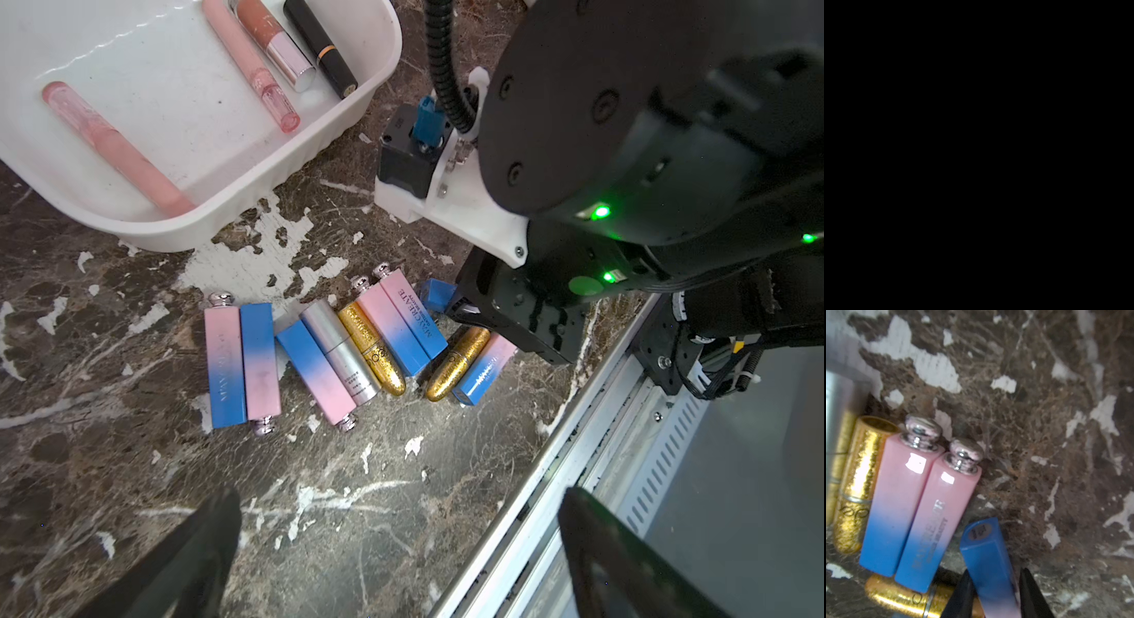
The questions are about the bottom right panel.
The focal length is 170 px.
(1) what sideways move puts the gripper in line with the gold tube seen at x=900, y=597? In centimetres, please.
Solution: 5.7 centimetres left, more or less.
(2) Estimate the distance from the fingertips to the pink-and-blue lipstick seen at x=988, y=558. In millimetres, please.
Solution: I'd put it at 17 millimetres.
